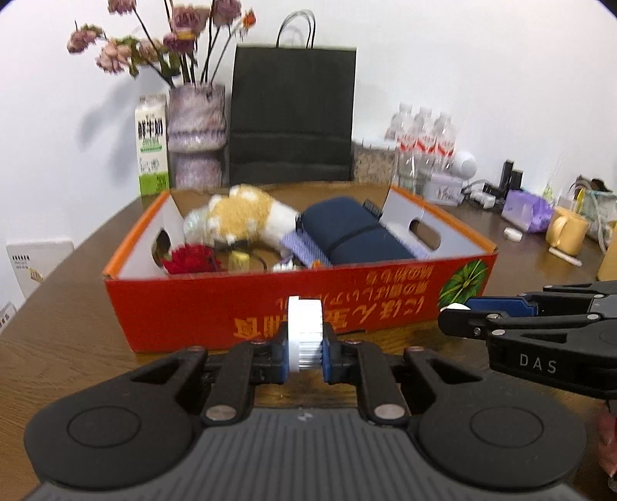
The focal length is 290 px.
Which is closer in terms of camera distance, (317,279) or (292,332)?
(292,332)

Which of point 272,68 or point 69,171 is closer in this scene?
point 272,68

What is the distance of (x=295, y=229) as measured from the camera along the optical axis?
31.6cm

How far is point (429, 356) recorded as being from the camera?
8.7 cm

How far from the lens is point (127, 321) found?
17.6 cm

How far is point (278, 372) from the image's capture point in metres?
0.096

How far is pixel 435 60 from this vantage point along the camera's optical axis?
58.3 centimetres

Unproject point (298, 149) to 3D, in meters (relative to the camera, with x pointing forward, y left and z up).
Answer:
(0.576, 0.016, 0.227)

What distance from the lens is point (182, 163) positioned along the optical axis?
569 mm

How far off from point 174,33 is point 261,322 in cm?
50.8

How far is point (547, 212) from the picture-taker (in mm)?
514

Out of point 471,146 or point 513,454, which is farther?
point 471,146

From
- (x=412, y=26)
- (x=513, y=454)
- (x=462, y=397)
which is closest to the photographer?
(x=513, y=454)

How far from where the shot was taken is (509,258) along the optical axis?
388mm

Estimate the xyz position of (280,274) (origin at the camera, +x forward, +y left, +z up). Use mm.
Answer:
(182, 16, -10)

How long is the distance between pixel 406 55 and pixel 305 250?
64.4 centimetres

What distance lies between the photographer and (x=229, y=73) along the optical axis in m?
0.566

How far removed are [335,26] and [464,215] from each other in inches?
21.63

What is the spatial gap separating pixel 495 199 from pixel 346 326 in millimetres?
704

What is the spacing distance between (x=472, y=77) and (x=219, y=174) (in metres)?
0.752

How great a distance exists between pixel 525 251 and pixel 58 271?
756 millimetres

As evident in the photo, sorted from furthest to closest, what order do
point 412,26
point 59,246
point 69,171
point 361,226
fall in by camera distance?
point 59,246 > point 69,171 > point 412,26 > point 361,226

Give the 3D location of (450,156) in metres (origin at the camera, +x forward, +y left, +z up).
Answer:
(0.669, -0.386, 0.271)
